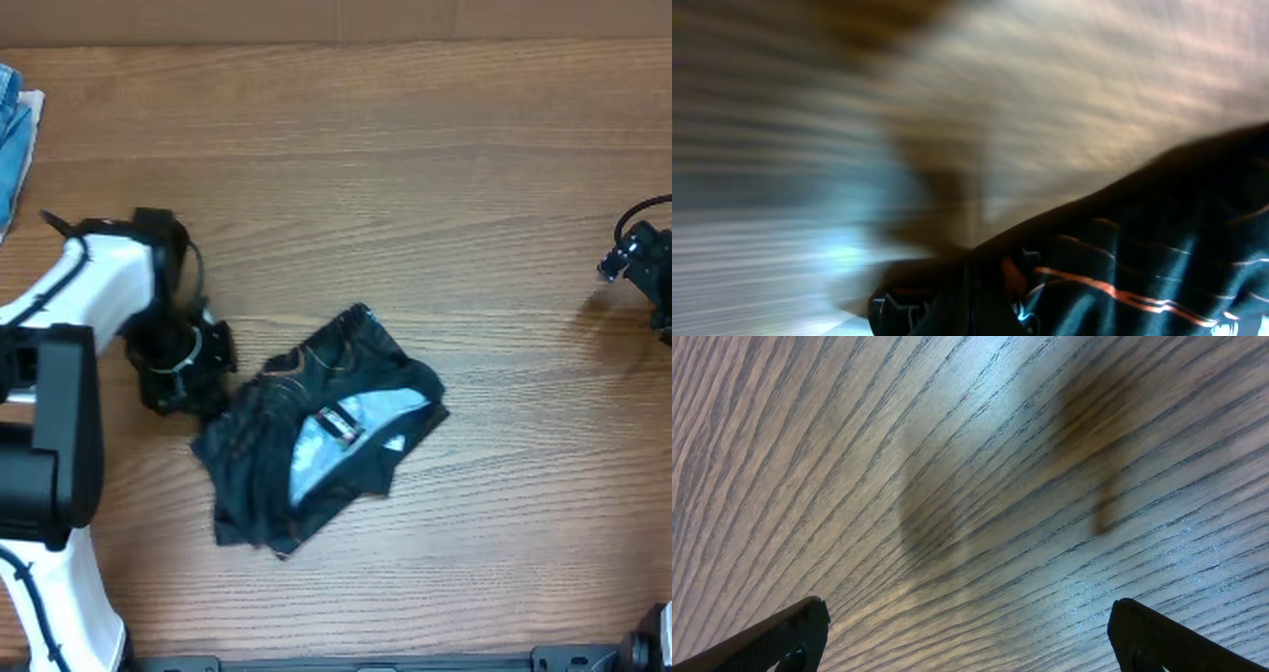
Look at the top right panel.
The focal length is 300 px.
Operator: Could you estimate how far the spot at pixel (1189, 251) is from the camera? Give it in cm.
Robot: It's about 9.1 cm away.
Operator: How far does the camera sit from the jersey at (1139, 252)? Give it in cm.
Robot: I'd estimate 9.3 cm.
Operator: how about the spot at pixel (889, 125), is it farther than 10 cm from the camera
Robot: No.
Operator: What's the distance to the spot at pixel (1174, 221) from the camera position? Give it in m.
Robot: I'd estimate 0.093 m.
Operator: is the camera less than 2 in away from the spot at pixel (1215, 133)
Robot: No.
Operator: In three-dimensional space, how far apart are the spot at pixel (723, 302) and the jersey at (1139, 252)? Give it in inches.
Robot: Around 4.6 in.
